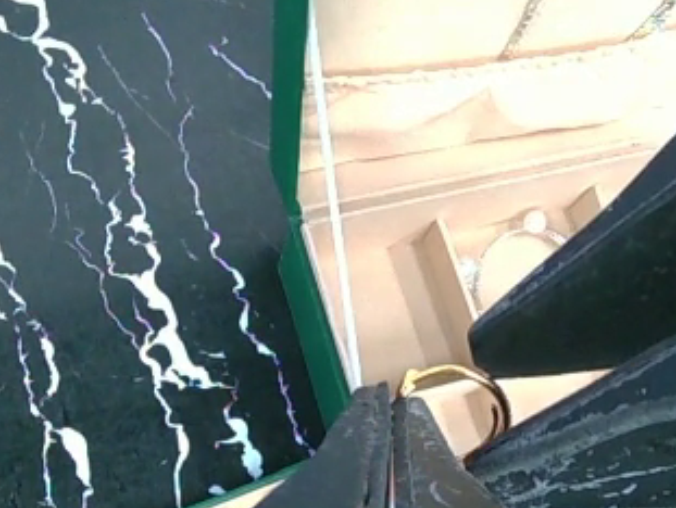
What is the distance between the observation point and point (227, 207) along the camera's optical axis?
42.2cm

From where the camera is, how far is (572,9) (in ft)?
1.125

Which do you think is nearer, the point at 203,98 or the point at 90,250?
the point at 90,250

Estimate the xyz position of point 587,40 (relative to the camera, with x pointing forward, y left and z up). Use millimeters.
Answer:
(361, -107, 92)

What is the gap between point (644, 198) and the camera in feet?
0.422

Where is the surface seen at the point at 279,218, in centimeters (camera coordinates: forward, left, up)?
(42.4, 2.8, 1.7)

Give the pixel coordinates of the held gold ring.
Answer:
(453,372)

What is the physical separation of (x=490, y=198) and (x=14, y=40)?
0.810 feet

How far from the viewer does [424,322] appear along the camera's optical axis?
410 millimetres

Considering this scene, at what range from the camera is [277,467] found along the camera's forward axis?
0.380m

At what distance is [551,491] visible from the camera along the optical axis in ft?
0.433

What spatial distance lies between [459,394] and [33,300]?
0.198m

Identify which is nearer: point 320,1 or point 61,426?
point 320,1

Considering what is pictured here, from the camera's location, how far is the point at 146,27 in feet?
1.479

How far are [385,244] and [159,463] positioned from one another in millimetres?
146

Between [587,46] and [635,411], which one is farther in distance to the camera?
[587,46]

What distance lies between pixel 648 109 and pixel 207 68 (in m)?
0.222

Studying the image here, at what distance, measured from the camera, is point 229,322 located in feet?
1.317
